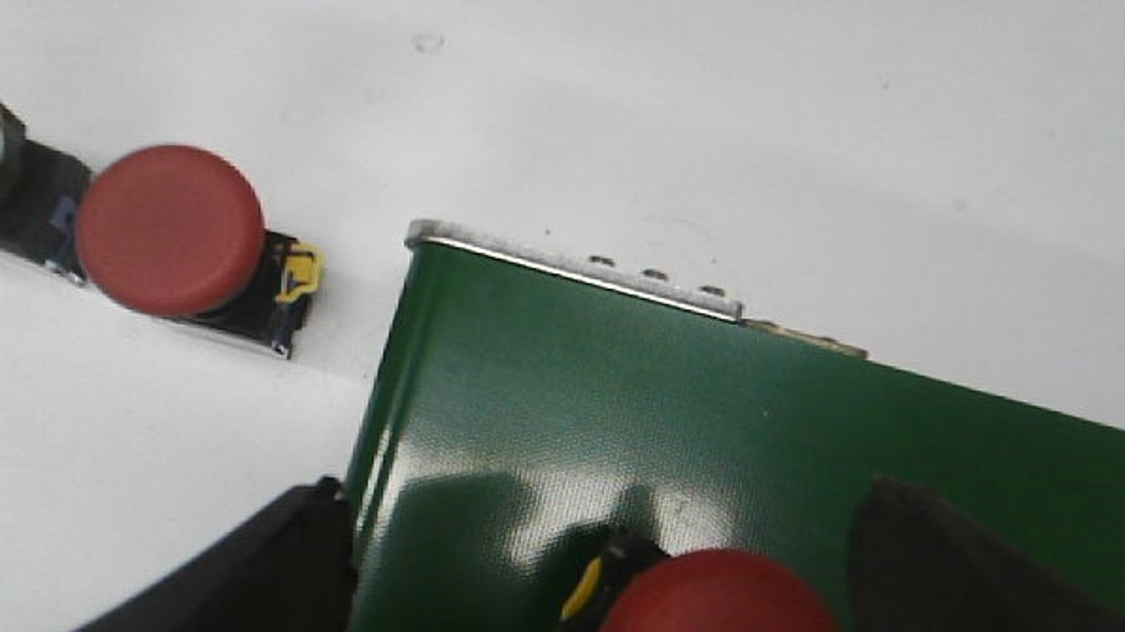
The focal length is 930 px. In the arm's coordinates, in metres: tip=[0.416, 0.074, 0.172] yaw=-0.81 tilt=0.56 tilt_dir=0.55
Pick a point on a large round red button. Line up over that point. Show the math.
Large round red button: pixel (170, 223)
Spot straight below the gripper: (533, 558)
Offset right in the image: about -0.082 m
Offset up in the image: about 0.070 m
Image right, in the arm's axes = (cos(yaw), sin(yaw)) = (cos(-0.81), sin(-0.81)) = (0.689, -0.724)
Image up, in the arm's axes = (-sin(yaw), cos(yaw)) = (0.724, 0.689)
Move = offset right * image right + offset up * image up = -0.082 * (0.689, -0.724) + 0.070 * (0.724, 0.689) = (-0.006, 0.108) m
Target = tip + move = (0.416, 0.074) + (-0.006, 0.108) = (0.410, 0.182) m
Distance to move = sqrt((-0.006)^2 + 0.108^2) = 0.108 m
Lined up before moving (within 0.02 m)? 0.108 >= 0.02, so no
